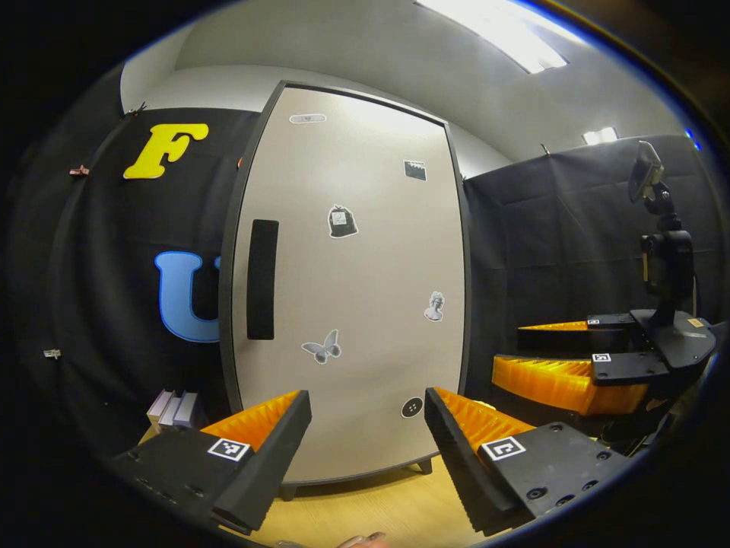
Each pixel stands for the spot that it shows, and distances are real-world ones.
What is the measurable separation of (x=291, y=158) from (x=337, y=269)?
19.4cm

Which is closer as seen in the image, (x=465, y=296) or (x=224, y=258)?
(x=224, y=258)

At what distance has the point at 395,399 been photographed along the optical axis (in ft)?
1.061

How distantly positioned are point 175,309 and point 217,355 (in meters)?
0.204

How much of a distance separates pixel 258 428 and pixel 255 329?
19.1 cm

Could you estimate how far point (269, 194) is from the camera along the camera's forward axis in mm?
287

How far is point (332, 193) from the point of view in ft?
1.054

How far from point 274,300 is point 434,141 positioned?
45.0cm

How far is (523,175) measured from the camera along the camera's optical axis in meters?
1.019

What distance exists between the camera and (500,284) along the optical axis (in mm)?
1142

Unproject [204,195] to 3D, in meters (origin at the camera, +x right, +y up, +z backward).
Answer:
(-0.531, 0.299, -0.642)

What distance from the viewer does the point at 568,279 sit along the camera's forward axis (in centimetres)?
82.9

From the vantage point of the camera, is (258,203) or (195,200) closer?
(258,203)

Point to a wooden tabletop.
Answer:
[368,510]

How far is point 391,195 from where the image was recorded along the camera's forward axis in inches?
14.08

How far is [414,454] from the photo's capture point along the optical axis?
0.326m

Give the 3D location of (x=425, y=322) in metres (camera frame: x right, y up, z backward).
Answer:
(0.092, -0.084, -0.356)

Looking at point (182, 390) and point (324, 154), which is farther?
point (182, 390)
